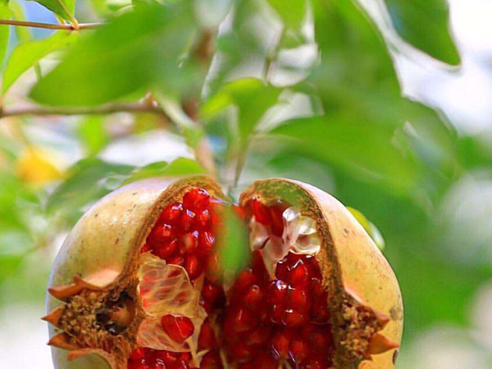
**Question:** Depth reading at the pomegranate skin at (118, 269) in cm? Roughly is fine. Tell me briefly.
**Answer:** The depth is 36 cm.

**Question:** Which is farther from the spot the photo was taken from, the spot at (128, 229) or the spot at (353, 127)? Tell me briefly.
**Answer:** I'd go with the spot at (353, 127).

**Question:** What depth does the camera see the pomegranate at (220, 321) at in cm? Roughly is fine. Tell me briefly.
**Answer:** It's about 41 cm away.

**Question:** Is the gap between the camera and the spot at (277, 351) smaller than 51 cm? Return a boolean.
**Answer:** true

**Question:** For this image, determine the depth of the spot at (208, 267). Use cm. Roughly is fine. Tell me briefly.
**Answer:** Around 40 cm.

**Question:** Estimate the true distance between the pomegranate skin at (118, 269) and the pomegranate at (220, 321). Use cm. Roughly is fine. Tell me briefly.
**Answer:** They're about 7 cm apart.

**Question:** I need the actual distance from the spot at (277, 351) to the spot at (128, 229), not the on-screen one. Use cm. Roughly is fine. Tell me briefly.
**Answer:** 7 cm or so.

